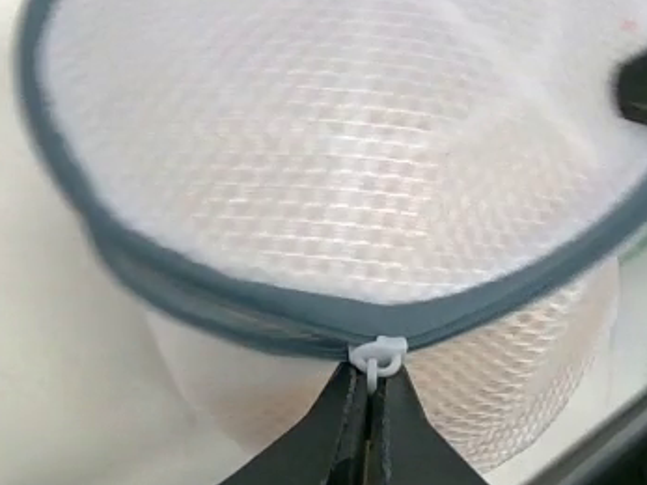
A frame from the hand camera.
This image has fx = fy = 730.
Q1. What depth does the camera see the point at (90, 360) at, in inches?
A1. roughly 11.1 in

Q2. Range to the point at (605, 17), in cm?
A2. roughly 18.5 cm

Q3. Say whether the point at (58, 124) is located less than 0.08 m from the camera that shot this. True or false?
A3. false

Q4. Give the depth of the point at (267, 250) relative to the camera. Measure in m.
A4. roughly 0.146 m

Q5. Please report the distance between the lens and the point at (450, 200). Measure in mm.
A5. roughly 154 mm

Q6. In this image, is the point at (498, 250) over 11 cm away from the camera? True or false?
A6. true

